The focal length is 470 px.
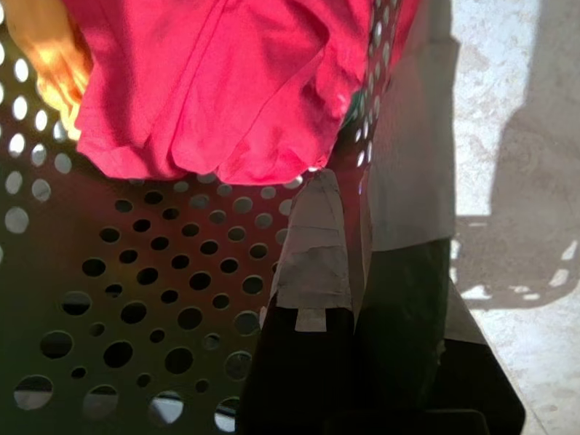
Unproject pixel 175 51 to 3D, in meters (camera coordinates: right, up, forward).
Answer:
(-0.071, 0.104, 0.292)

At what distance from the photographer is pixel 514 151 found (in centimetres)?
44.4

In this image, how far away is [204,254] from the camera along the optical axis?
30.3 centimetres

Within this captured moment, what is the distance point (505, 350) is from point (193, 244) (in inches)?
20.43

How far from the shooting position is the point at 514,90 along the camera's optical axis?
1.337 ft

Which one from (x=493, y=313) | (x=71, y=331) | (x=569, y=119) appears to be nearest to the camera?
(x=71, y=331)

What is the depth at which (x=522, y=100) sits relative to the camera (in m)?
0.412

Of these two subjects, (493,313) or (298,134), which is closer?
(298,134)

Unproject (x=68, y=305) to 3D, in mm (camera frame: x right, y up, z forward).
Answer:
(-118, -47, 257)

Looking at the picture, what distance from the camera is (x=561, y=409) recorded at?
0.733m

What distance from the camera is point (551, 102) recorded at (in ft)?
1.344

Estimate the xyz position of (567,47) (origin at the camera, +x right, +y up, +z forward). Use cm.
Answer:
(23.7, 14.5, 38.4)

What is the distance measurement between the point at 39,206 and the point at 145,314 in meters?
0.088

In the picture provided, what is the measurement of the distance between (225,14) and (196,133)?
0.279ft

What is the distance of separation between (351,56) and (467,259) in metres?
0.330

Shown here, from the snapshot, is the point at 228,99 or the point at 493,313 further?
the point at 493,313

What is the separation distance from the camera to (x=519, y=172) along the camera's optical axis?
457mm

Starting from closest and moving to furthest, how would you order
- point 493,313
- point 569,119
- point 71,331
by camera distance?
point 71,331
point 569,119
point 493,313

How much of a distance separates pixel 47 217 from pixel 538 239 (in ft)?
1.560

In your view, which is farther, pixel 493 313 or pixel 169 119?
pixel 493 313

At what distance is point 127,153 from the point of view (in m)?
0.325

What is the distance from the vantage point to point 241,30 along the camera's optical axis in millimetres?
285

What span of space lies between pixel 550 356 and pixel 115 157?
0.627 m
